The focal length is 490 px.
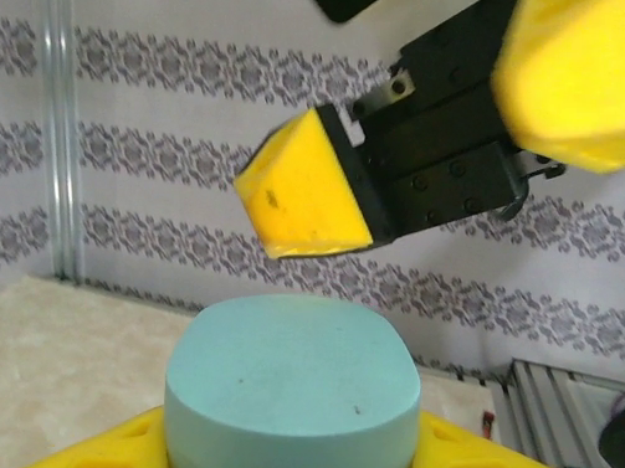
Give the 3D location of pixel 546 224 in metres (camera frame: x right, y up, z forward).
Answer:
(0.301, 0.012, 0.647)

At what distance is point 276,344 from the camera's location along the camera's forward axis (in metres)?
0.078

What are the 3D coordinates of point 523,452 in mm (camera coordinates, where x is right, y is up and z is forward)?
(233, -241, 536)

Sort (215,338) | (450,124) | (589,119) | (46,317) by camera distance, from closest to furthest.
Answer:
(215,338)
(589,119)
(450,124)
(46,317)

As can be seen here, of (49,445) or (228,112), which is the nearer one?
(49,445)

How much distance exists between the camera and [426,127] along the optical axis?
194 millimetres

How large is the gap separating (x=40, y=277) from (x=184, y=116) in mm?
363

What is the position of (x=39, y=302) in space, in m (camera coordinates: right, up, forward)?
(-0.393, -0.098, 0.675)

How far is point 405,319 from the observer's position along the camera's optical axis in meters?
0.726

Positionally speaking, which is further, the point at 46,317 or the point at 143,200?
the point at 143,200

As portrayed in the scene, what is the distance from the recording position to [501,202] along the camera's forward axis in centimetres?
18.5

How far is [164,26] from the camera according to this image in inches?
26.56

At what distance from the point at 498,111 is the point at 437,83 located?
2.4cm

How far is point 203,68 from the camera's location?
68.2 cm

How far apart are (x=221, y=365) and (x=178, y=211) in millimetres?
713

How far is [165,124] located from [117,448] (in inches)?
27.61

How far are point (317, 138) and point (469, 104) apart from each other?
0.184 ft

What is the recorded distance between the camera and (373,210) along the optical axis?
0.661ft

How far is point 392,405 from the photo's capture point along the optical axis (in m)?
0.065

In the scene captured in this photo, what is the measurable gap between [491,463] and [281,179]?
111 millimetres

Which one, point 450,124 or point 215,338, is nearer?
point 215,338

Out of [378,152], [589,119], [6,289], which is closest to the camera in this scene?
[589,119]

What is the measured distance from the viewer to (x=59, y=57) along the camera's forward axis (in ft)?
2.306
